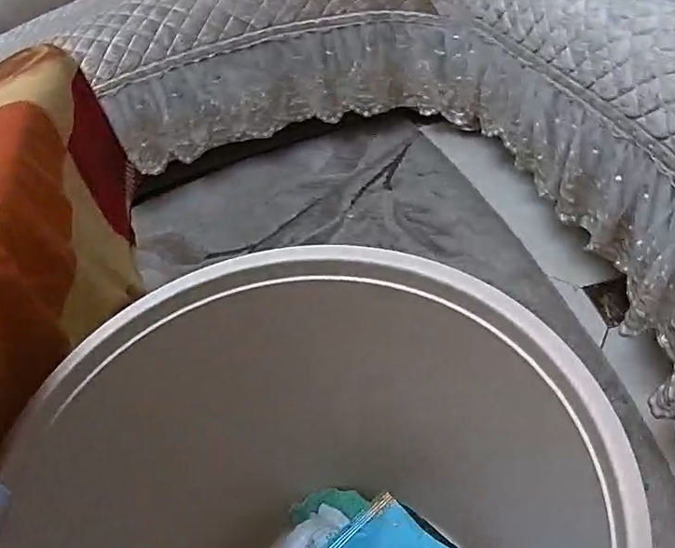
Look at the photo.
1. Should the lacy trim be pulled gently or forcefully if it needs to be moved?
Gently
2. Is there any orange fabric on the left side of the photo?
Yes, there is a cloth with orange, cream and red areas on the left.
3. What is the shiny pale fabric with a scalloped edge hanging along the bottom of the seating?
It is a ruffled lace skirt on the sofa cover.
4. Find the depth of the round beige bin at 616,444.
17.2 centimetres
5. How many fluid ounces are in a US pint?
16 fluid ounces
